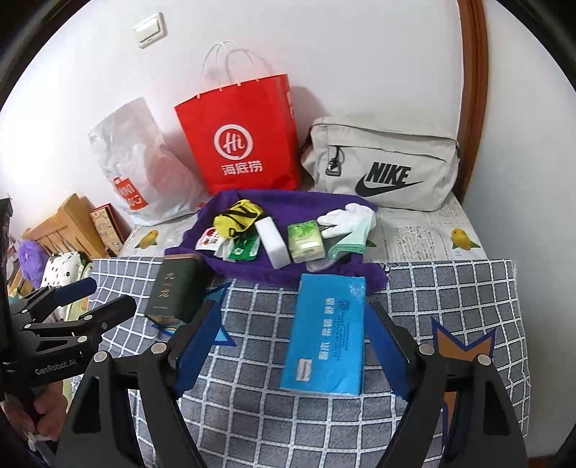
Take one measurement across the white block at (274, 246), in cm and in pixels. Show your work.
Real span ≈ 9.2 cm
Edges: (262, 219), (284, 266)
Apparent span = √((284 - 262)² + (266 - 219)²) = 52 px
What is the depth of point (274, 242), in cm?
35.2
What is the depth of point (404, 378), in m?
0.06
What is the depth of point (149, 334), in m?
0.32
